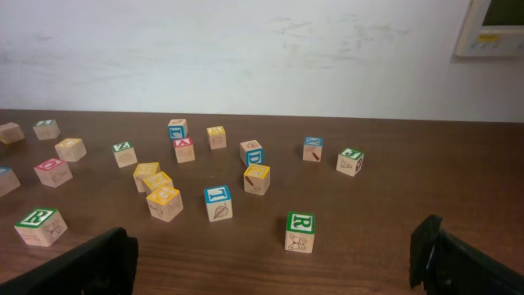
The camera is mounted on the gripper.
> which direction does the cube near 217,196 need to be dragged to reach the block near 41,228, right or left?
Left.
> The cube near 217,196 narrower than 5 centimeters?
Yes.
